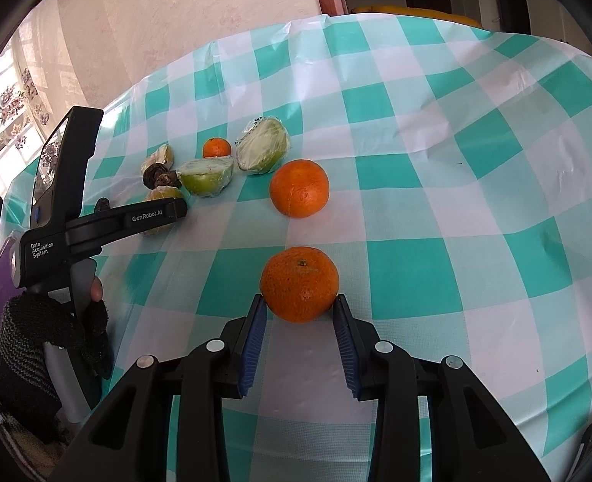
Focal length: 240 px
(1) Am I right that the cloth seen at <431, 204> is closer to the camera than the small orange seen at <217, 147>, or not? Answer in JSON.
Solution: {"estimate": true}
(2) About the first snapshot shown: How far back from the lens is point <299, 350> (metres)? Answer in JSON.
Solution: {"estimate_m": 0.120}
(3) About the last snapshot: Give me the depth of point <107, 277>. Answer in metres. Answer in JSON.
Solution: {"estimate_m": 0.200}
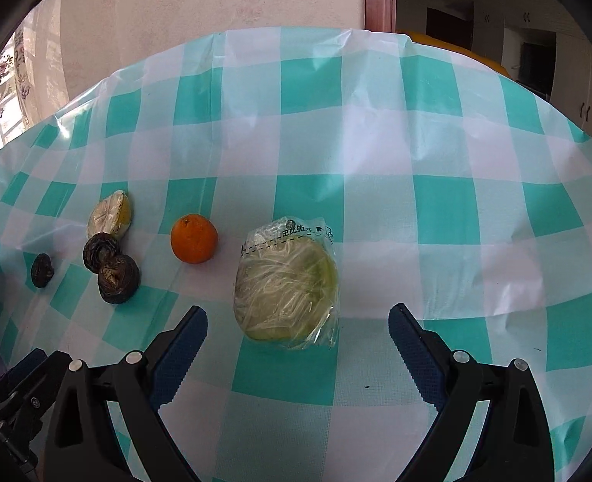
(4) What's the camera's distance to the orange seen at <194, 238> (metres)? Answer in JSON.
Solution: {"estimate_m": 0.161}
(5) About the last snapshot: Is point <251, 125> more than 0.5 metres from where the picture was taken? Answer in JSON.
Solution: {"estimate": false}
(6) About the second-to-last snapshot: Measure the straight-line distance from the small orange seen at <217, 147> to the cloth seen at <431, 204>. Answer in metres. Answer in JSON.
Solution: {"estimate_m": 0.250}
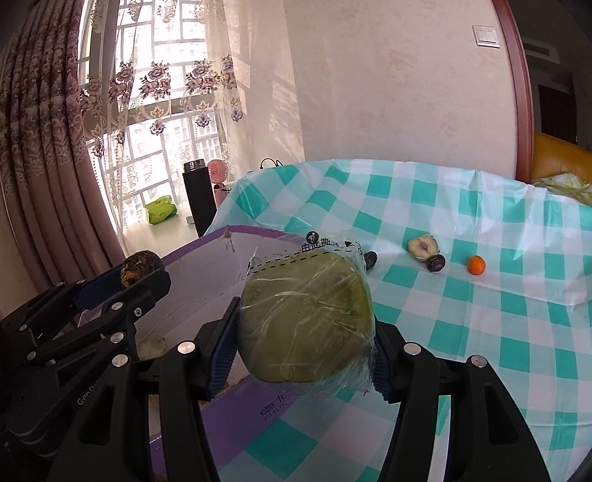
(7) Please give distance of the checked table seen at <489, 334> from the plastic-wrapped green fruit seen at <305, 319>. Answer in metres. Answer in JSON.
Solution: {"estimate_m": 0.331}
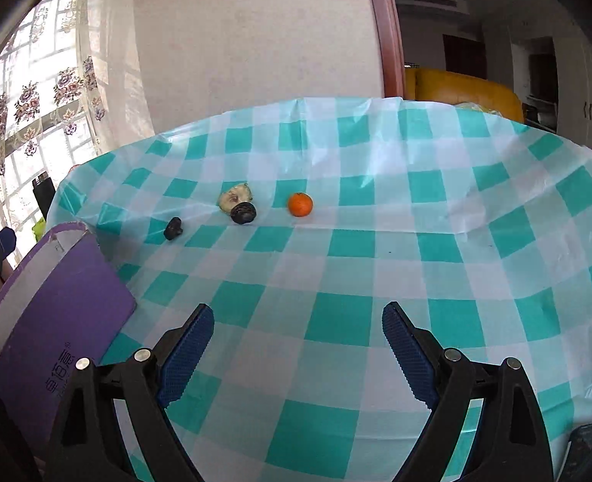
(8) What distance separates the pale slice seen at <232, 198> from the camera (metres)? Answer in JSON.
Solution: {"estimate_m": 0.399}
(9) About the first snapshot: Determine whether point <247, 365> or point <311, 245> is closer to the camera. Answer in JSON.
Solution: {"estimate": "point <247, 365>"}
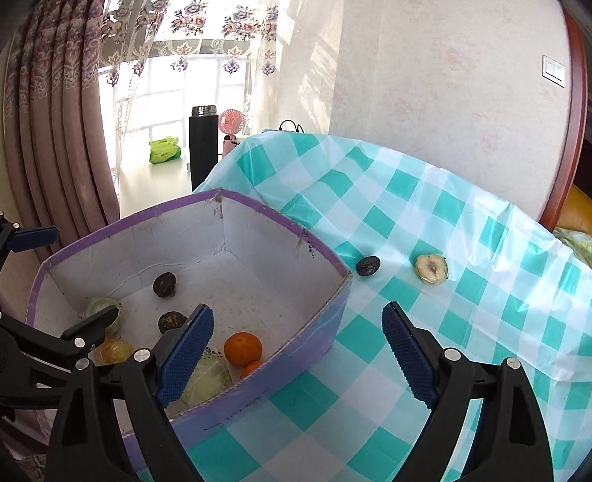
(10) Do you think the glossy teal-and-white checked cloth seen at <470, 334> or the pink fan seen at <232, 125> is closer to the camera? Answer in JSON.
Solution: {"estimate": "glossy teal-and-white checked cloth"}
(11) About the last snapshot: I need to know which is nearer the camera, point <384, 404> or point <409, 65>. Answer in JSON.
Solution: {"estimate": "point <384, 404>"}
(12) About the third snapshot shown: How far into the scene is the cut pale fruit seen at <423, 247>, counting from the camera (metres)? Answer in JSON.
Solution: {"estimate_m": 0.426}
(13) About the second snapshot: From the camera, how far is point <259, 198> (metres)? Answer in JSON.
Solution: {"estimate_m": 0.197}
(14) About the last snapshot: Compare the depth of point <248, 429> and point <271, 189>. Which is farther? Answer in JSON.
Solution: {"estimate": "point <271, 189>"}
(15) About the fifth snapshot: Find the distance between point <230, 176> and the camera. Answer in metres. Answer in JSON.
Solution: {"estimate_m": 0.359}
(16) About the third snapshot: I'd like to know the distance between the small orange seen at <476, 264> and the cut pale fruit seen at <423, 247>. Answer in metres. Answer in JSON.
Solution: {"estimate_m": 0.120}
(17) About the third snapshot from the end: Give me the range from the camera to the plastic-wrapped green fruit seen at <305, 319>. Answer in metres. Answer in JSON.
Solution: {"estimate_m": 0.088}
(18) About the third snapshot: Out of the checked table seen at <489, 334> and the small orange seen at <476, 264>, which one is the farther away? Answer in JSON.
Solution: {"estimate": "small orange"}
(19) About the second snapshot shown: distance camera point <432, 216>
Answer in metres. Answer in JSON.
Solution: {"estimate_m": 0.162}
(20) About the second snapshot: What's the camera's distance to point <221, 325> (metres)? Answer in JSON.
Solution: {"estimate_m": 0.141}
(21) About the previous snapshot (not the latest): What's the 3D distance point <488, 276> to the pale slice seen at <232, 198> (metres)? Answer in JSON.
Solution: {"estimate_m": 0.402}
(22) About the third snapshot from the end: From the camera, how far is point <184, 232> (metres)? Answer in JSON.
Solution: {"estimate_m": 0.713}
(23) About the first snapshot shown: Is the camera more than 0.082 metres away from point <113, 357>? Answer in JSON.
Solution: {"estimate": true}
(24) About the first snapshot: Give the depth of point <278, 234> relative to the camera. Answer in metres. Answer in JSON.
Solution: {"estimate_m": 0.182}
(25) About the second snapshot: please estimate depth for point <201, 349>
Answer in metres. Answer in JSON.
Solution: {"estimate_m": 0.128}
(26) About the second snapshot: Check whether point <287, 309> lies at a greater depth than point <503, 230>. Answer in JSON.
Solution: {"estimate": false}
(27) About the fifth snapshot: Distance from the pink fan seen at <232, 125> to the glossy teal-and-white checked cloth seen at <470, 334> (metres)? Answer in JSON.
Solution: {"estimate_m": 0.832}
